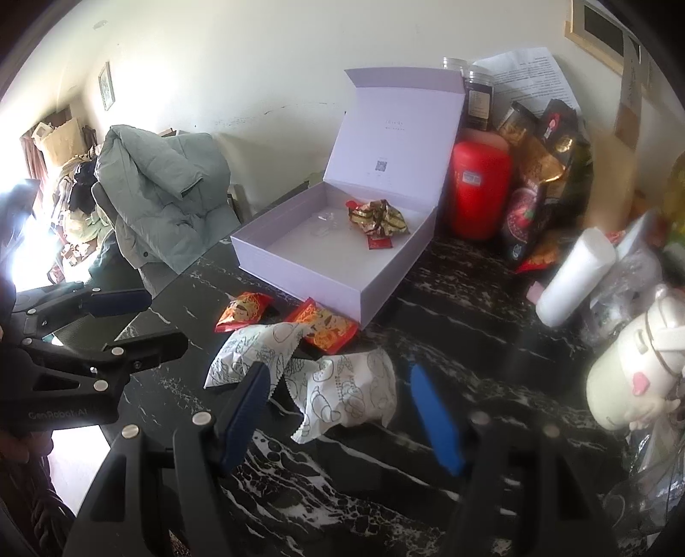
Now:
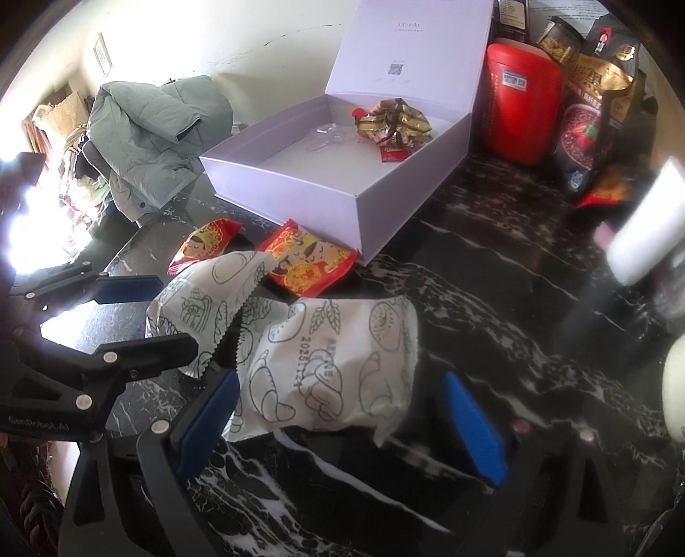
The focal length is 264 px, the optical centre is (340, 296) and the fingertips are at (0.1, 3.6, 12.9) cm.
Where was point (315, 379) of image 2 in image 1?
[349, 395]
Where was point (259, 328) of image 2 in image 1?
[299, 378]
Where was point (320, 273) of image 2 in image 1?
[335, 336]
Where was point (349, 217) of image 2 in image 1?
[355, 304]
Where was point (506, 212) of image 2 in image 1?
[457, 286]
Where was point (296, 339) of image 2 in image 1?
[332, 378]
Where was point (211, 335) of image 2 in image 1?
[275, 373]
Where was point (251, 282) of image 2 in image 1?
[295, 342]
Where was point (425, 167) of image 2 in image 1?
[402, 259]
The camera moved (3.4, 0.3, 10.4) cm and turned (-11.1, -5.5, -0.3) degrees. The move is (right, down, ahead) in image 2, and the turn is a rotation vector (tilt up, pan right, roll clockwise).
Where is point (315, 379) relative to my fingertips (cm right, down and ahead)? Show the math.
Same point in image 1: (349, 395)
Lens distortion: small
Without the rotation = (349, 395) rotated by (11.1, 5.5, 0.3) degrees = (373, 341)
Disparity in x = 373 - 315 = 58 px
Pixels from centre = 373 - 340 = 33 px
Depth = (focal length · move right - pixels from centre · move ahead) / disparity = (264 · 3.4 - 33 · 10.4) / 58 = (897.6 - 343.2) / 58 = 554.4 / 58 = 9.6 cm
Right of the camera = (x - centre x) · depth / focal length = (315 - 340) · 9.6 / 264 = -0.9 cm
Down from the camera = (y - centre y) · depth / focal length = (379 - 296) · 9.6 / 264 = 3.0 cm
From the fingertips = (right, down, depth) - fingertips = (-0.9, 3.0, 9.6) - (0.1, 3.6, 12.9) = (-1.0, -0.6, -3.3) cm
Between the fingers? maybe
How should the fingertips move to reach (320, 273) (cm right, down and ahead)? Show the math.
Same point in image 1: (335, 336)
Lens distortion: small
Without the rotation = (335, 336) rotated by (11.1, 5.5, 0.3) degrees = (360, 285)
Disparity in x = 360 - 320 = 40 px
Pixels from centre = 360 - 340 = 20 px
Depth = (focal length · move right - pixels from centre · move ahead) / disparity = (264 · 3.4 - 20 · 10.4) / 40 = (897.6 - 208) / 40 = 689.6 / 40 = 17.2 cm
Right of the camera = (x - centre x) · depth / focal length = (320 - 340) · 17.2 / 264 = -1.3 cm
Down from the camera = (y - centre y) · depth / focal length = (273 - 296) · 17.2 / 264 = -1.5 cm
From the fingertips = (right, down, depth) - fingertips = (-1.3, -1.5, 17.2) - (0.1, 3.6, 12.9) = (-1.4, -5.1, 4.3) cm
Between the fingers? no
